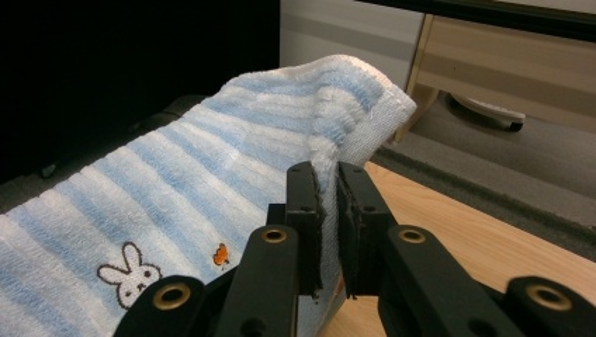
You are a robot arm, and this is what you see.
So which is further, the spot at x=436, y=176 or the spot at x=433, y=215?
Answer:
the spot at x=436, y=176
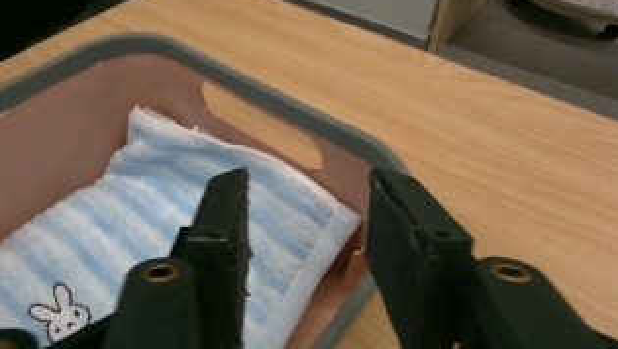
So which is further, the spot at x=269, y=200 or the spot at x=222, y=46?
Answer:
the spot at x=222, y=46
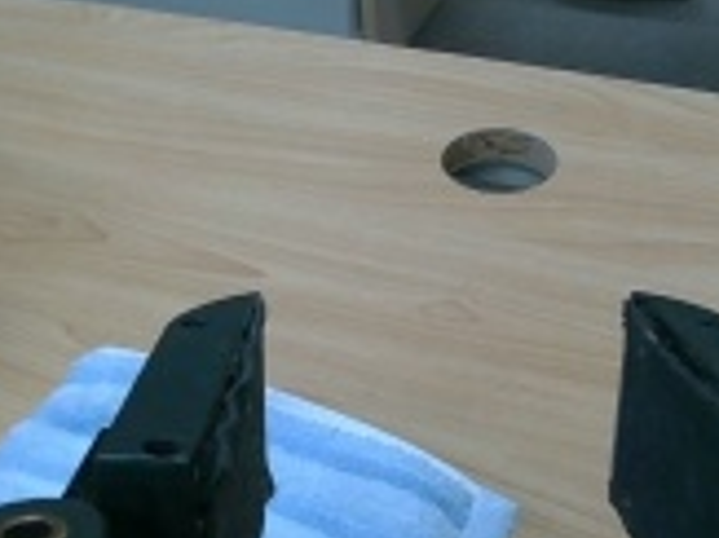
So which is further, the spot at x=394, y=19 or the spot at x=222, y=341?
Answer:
the spot at x=394, y=19
